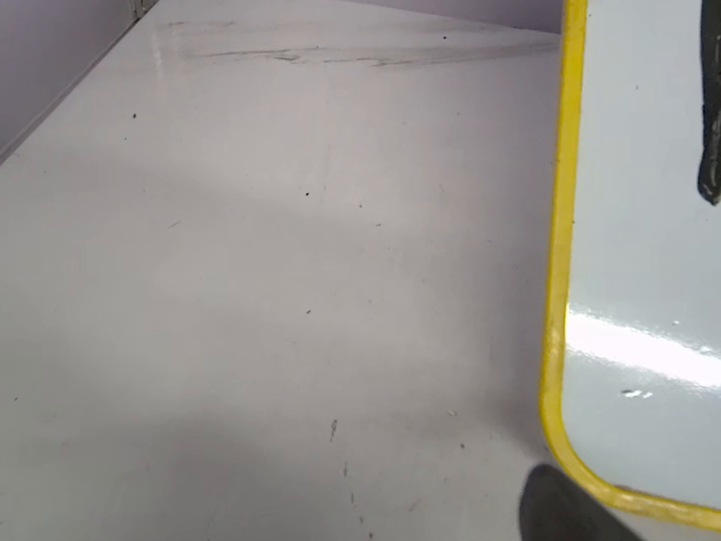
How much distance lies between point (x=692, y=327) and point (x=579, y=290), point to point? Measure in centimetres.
Approx. 3 cm.
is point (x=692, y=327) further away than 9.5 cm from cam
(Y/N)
Y.
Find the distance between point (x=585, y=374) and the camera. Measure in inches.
Approx. 8 in.
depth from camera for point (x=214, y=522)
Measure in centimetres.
Approx. 19 cm.
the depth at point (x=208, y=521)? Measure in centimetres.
Approx. 19 cm.
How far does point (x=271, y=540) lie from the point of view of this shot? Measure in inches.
Approx. 8 in.
